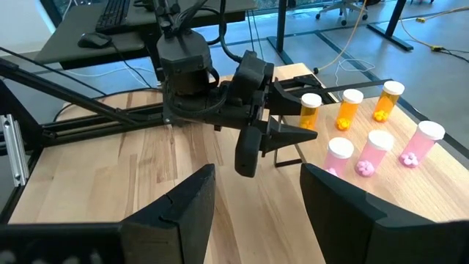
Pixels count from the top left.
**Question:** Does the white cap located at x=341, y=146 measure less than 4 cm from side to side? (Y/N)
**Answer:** Y

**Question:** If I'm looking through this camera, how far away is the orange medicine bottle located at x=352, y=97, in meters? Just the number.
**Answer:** 0.328

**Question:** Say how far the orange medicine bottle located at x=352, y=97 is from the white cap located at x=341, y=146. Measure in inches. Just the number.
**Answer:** 3.9

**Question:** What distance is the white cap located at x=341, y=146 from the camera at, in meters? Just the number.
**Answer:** 0.265

